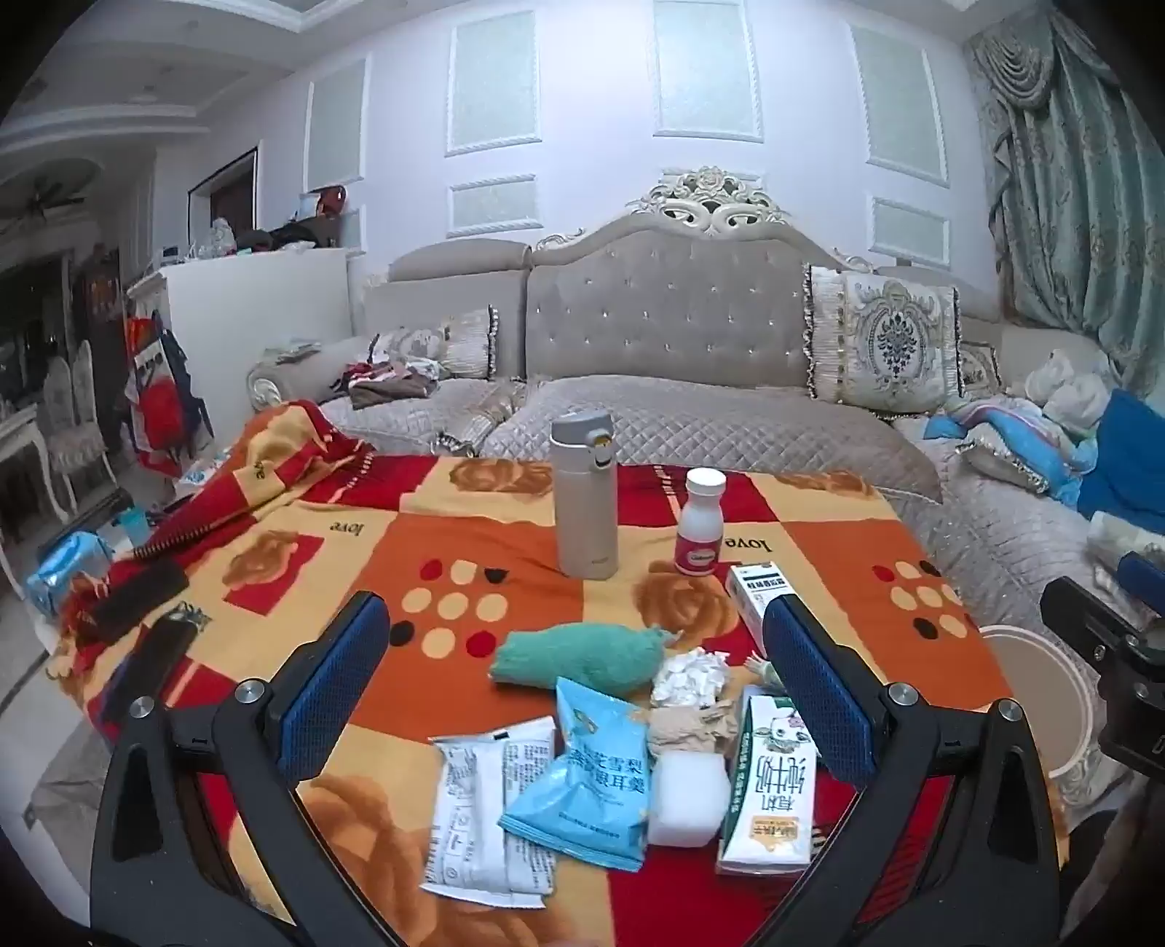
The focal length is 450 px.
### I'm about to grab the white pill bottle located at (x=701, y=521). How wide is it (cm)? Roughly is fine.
about 5cm

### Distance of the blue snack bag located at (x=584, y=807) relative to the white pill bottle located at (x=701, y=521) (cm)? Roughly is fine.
about 30cm

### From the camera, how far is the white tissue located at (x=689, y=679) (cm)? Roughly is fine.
about 31cm

